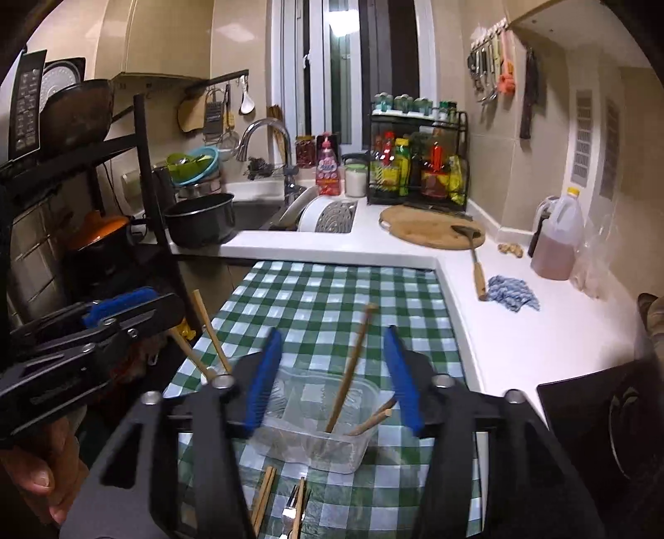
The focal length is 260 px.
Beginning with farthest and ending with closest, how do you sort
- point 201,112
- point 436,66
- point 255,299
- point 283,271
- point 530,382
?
1. point 201,112
2. point 436,66
3. point 283,271
4. point 255,299
5. point 530,382

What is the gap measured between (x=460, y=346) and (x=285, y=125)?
121.1cm

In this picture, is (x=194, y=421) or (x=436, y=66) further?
(x=436, y=66)

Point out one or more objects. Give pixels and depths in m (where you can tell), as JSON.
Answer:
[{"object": "clear tub", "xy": [319, 422]}, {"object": "checked cloth", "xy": [332, 299], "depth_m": 0.546}, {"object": "chopsticks", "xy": [351, 368]}]

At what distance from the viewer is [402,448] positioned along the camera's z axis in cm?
26.4

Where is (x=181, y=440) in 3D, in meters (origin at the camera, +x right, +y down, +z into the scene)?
(-0.214, 0.242, 0.256)

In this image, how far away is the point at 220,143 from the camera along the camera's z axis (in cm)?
106.7

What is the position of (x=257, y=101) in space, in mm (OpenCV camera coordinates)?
(-343, -787, 954)

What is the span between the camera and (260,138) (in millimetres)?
1046

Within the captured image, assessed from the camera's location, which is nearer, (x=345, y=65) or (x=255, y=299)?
(x=255, y=299)

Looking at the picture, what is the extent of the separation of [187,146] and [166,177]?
0.486 meters

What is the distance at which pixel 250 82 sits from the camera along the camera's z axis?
903mm

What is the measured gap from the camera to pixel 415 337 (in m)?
0.440

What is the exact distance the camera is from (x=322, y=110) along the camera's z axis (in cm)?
103.9

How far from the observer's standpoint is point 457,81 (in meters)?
0.763

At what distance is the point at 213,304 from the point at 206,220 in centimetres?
34.2

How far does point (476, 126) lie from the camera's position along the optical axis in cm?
72.6

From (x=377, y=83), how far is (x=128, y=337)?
4.121 feet
